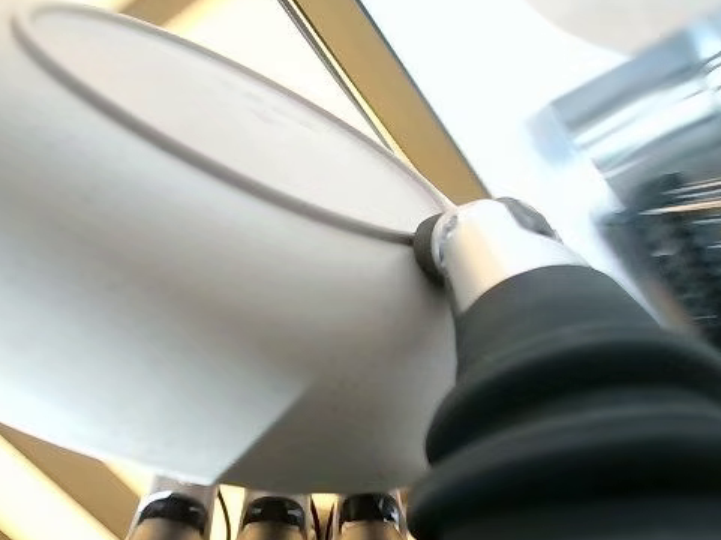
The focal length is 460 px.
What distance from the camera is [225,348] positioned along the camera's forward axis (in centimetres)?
7.8

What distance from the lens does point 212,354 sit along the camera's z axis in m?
0.077

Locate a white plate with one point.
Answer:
(131, 257)

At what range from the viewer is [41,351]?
6.8 centimetres

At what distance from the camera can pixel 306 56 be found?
51.4 cm

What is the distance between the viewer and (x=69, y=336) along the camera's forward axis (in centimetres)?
7.0
